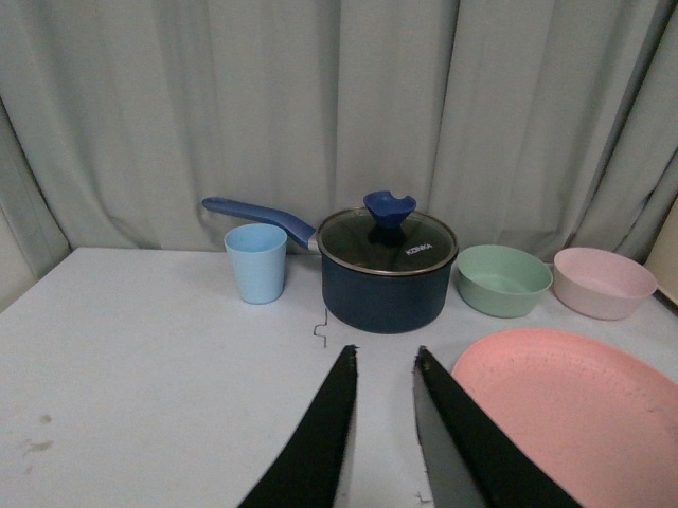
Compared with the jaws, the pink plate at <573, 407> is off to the right.
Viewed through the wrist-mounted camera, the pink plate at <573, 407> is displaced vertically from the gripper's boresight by 253 mm down.
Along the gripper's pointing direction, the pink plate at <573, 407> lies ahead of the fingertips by 198 mm.
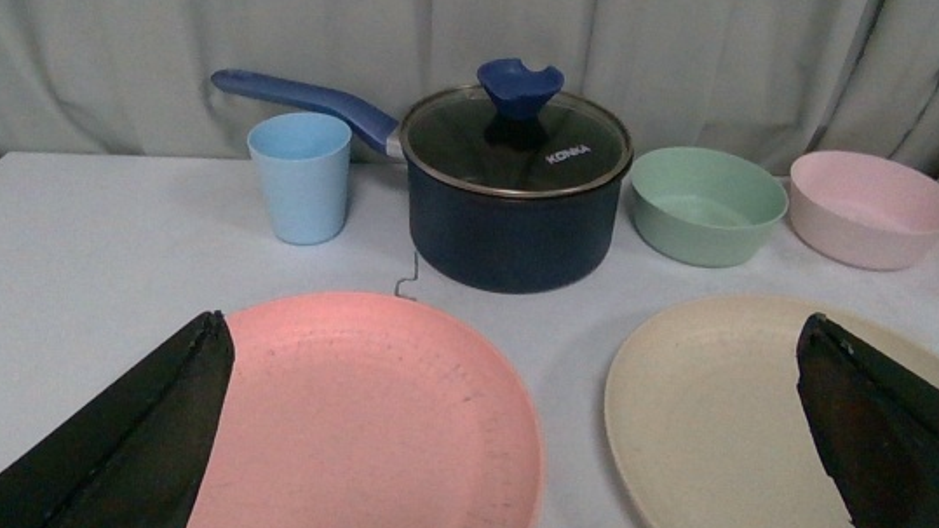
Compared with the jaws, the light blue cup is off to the left.
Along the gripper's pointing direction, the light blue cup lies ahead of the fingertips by 354 mm.
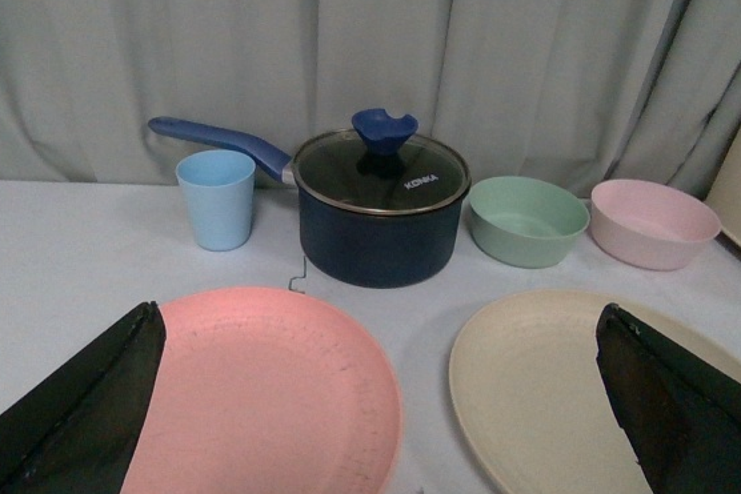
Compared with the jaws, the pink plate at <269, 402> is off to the left.
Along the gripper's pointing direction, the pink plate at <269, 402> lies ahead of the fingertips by 179 mm.
